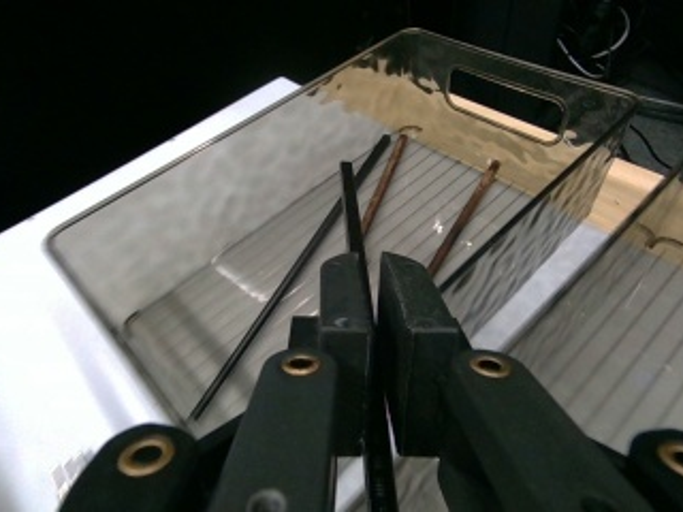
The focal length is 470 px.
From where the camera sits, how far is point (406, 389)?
0.075 metres

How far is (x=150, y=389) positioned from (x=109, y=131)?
41.6cm

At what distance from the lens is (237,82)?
1.970 feet

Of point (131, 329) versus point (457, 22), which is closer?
point (131, 329)

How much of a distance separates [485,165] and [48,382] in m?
0.299

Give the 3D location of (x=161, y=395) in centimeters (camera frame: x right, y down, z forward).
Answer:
(-6.1, 4.7, 15.4)

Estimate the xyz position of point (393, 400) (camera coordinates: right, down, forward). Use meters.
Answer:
(0.009, 0.025, 0.081)

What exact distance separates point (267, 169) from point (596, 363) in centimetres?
20.6

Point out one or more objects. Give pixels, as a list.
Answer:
- black chopstick (355, 220)

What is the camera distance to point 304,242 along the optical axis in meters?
0.292

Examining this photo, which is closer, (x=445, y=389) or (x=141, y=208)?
(x=445, y=389)

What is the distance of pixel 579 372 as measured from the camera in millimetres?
222

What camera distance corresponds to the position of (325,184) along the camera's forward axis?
0.325 m

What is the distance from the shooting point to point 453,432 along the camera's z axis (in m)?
0.069

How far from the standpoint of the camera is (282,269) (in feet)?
0.917

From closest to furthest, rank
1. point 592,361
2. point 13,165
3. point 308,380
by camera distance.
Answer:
point 308,380 → point 592,361 → point 13,165

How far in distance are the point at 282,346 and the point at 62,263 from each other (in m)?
0.112

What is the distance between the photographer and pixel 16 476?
0.213m
